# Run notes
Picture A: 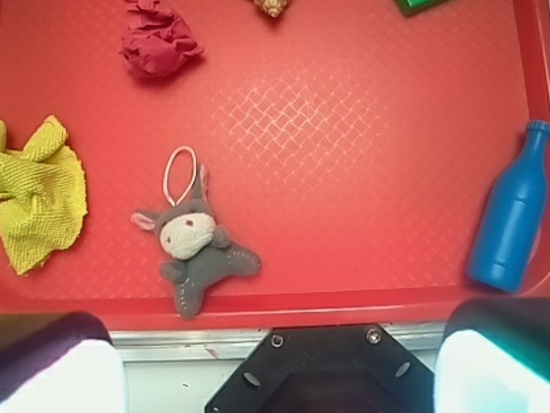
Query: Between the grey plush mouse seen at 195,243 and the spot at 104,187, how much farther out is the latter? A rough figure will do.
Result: Roughly 42mm farther from the camera.
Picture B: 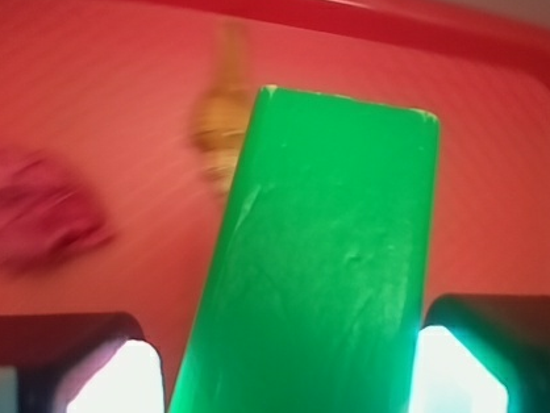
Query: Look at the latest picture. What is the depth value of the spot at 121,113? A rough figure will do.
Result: About 187mm.
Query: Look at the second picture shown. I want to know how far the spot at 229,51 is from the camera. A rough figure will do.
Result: About 194mm.
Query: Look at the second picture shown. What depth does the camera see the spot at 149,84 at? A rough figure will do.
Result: Approximately 189mm.
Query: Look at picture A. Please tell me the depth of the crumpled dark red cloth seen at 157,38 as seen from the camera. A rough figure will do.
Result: That's 273mm.
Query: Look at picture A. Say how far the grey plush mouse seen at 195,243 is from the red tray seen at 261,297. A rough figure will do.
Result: The distance is about 62mm.
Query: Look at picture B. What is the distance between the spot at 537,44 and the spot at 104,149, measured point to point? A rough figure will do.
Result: The distance is about 212mm.
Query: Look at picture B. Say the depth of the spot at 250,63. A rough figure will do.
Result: That's 195mm.
